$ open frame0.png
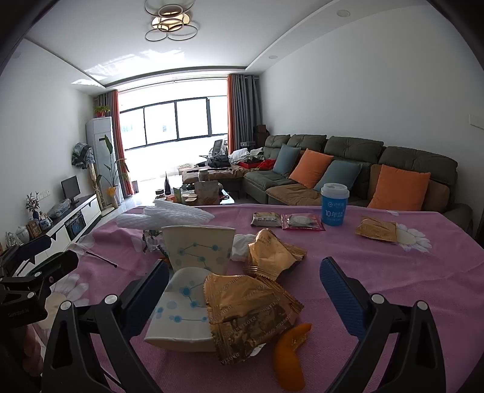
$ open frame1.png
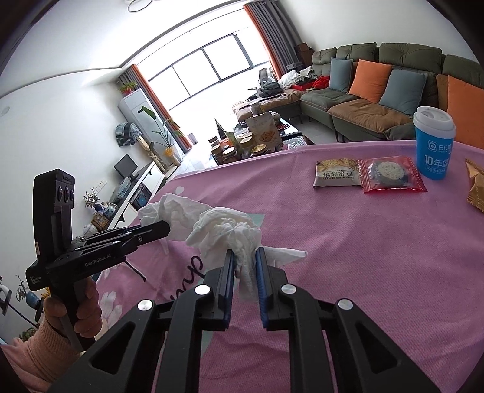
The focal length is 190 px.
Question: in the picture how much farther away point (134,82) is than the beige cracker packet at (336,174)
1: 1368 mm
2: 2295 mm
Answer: 2

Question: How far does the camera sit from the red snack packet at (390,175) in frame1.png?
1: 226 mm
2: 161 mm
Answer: 2

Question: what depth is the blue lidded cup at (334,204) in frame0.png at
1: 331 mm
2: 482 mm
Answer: 1

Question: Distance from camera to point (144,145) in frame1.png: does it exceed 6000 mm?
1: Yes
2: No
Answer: 2

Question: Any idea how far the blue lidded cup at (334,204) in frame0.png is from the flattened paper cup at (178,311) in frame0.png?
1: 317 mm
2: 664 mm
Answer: 1

